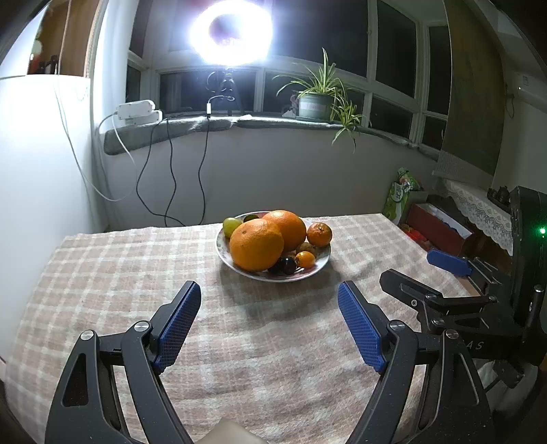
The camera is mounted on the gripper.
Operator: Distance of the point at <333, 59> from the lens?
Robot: 1117 mm
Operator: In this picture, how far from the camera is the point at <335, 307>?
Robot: 255 mm
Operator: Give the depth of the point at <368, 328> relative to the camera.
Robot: 75 mm
